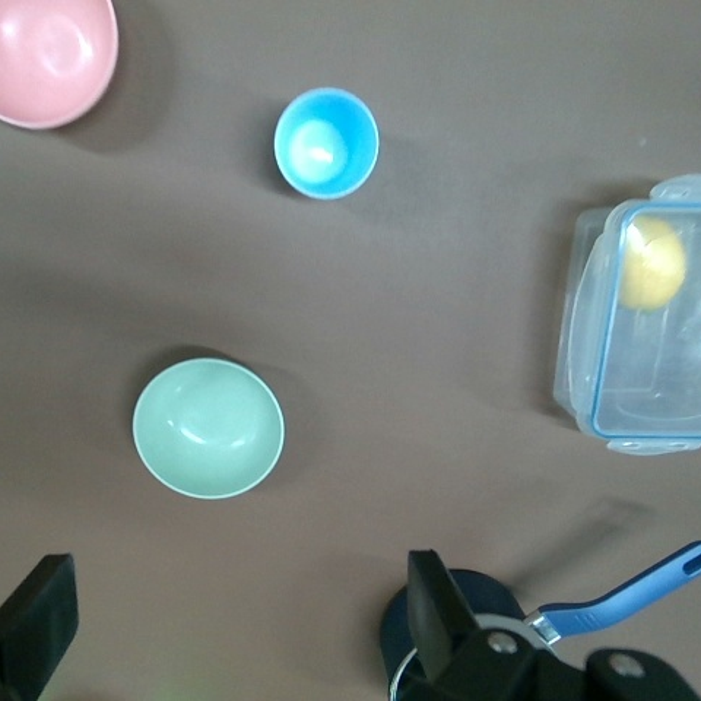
The forward offset of the blue bowl at [327, 130] from the gripper's fingertips along the tool axis is 13.3 inches.
Distance from the fingertips to the green bowl at [208, 427]: 15.5 inches.
Depth aside, aligning with the blue bowl at [327, 130] needs a move of 2.1 inches to the right and 8.2 inches up.
